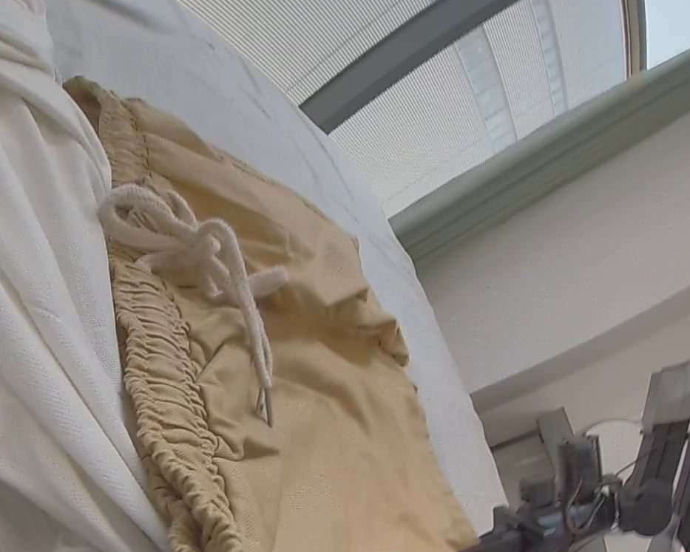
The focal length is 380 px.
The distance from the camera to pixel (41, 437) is 76 mm.
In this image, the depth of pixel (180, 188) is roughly 244 mm.
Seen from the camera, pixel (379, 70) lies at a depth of 1431 mm.
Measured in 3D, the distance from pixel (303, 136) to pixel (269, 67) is 600 mm.
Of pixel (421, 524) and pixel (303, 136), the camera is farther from pixel (303, 136).
